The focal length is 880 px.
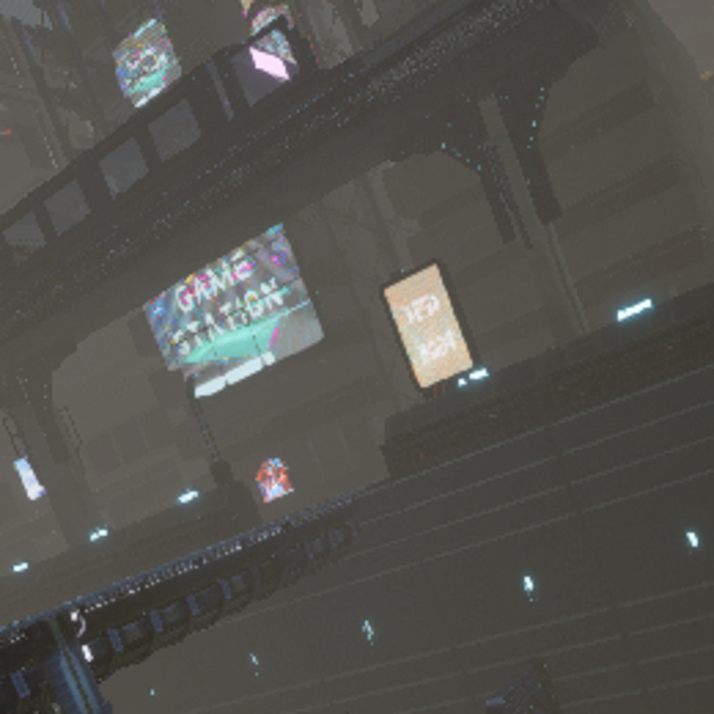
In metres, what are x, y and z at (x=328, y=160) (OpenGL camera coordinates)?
(-0.76, 6.44, -32.90)

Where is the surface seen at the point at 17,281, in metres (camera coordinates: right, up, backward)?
(-13.39, 2.53, -38.55)

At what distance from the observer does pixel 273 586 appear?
2604cm

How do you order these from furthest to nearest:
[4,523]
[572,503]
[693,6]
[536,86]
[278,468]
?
1. [693,6]
2. [4,523]
3. [278,468]
4. [536,86]
5. [572,503]

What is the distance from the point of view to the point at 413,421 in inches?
1167

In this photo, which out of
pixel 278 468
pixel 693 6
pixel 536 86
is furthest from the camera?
pixel 693 6

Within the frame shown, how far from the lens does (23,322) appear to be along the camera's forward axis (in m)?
39.2

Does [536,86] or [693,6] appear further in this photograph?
[693,6]

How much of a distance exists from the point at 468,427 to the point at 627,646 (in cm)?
870

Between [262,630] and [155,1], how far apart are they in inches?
1153

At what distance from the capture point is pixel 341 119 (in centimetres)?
3060

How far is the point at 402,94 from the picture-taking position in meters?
29.7

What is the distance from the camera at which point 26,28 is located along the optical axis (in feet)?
161

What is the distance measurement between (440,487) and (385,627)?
19.3ft

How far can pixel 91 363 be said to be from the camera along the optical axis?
57.7 metres

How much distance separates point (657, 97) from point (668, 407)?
17870 mm

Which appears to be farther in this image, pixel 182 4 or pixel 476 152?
pixel 182 4

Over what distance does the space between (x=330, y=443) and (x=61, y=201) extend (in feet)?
89.1

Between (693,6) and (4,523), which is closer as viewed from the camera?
(4,523)

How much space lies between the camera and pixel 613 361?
84.6ft

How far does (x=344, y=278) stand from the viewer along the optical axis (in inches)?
1691

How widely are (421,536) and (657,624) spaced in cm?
827

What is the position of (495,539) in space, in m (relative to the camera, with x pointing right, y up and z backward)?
(4.56, -6.01, -27.58)
